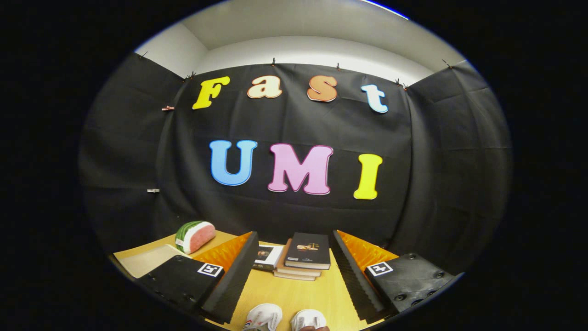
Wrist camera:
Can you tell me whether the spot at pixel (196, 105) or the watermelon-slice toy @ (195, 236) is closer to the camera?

watermelon-slice toy @ (195, 236)

